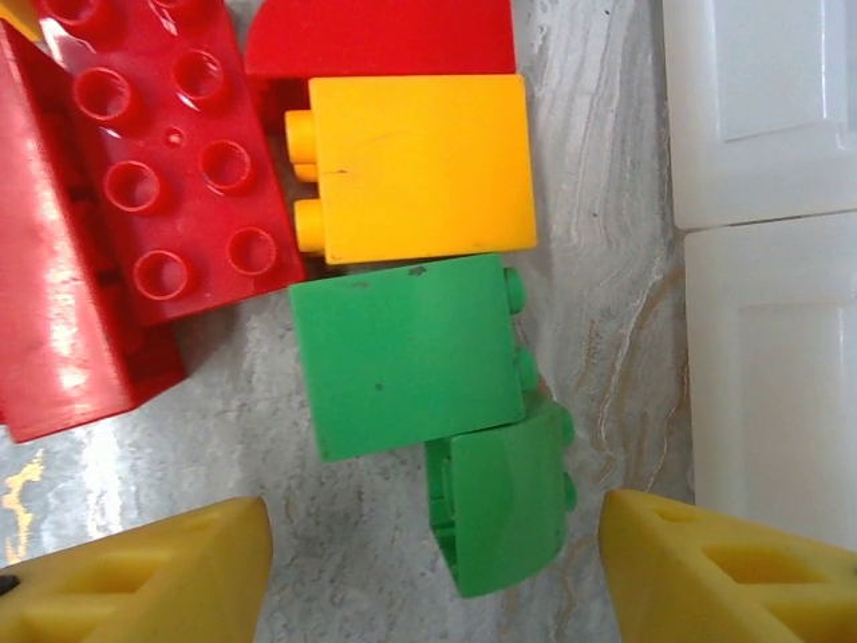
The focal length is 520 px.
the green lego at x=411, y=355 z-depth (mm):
92
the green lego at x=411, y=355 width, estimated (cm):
3.8
